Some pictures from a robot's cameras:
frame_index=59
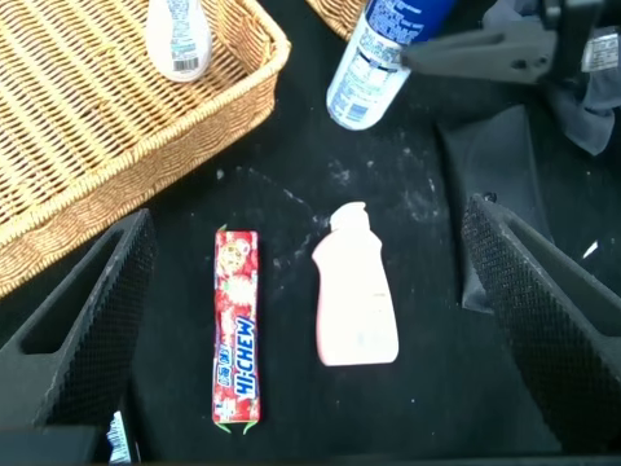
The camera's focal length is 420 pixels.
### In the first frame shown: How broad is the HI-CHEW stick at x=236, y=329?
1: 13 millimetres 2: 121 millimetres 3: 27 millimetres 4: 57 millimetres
3

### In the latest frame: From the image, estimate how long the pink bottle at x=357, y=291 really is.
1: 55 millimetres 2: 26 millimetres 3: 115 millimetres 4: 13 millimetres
3

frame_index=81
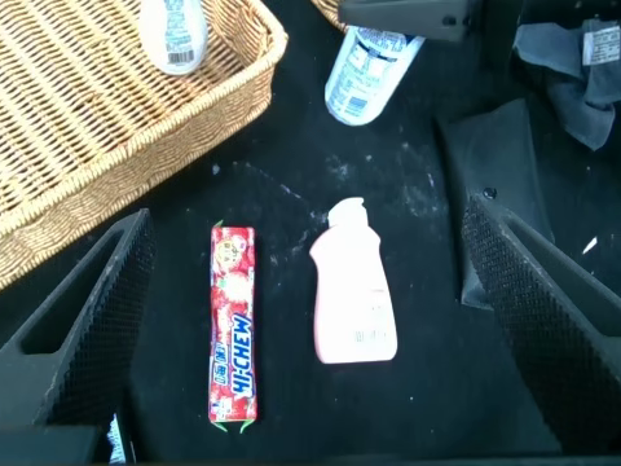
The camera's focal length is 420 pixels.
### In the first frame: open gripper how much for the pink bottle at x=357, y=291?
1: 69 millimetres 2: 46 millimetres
2

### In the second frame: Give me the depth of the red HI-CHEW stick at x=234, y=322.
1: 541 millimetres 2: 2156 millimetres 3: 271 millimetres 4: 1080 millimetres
3

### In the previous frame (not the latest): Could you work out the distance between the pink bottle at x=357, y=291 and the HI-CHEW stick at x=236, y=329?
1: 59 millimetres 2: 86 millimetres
2

